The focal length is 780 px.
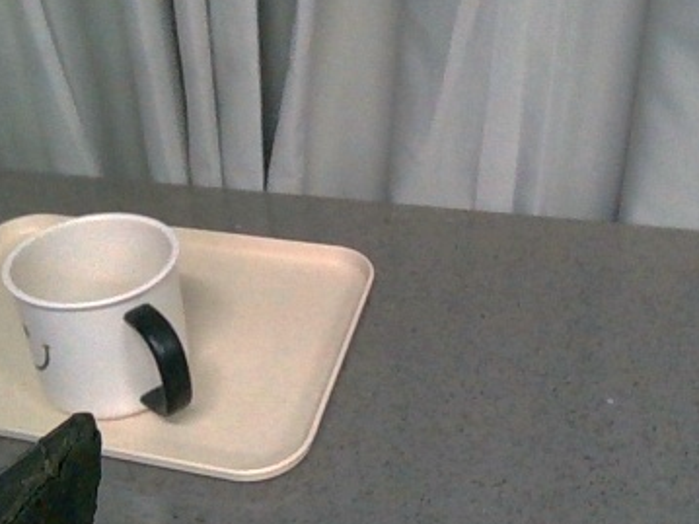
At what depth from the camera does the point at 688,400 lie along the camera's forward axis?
44.9 cm

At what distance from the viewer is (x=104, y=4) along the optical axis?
0.64 meters

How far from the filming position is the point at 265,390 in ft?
1.51

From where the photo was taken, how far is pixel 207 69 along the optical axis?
0.63m

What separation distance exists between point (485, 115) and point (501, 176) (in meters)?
0.06

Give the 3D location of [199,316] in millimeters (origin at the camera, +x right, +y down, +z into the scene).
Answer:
(-101, 37, 527)

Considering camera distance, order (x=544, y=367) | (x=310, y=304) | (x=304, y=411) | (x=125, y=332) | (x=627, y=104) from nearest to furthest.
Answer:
(x=125, y=332)
(x=304, y=411)
(x=544, y=367)
(x=310, y=304)
(x=627, y=104)

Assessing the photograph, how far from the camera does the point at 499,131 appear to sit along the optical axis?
593mm

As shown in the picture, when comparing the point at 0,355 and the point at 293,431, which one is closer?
the point at 293,431

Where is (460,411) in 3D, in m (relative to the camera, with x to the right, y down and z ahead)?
(0.064, 0.086, 0.445)

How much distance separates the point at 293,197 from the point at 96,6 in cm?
22.7

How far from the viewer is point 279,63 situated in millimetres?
628

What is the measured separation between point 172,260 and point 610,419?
260mm

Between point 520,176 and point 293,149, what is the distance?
0.625 ft

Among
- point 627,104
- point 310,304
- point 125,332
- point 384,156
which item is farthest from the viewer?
point 384,156

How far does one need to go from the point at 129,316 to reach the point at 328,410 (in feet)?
0.41

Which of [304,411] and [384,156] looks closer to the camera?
[304,411]

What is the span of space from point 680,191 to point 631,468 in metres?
0.27

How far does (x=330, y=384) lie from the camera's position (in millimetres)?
455

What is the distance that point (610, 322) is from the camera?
1.693 feet

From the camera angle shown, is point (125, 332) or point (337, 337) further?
point (337, 337)

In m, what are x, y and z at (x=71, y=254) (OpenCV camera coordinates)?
(-0.166, -0.005, 0.465)

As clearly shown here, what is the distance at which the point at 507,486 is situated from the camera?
1.305 ft
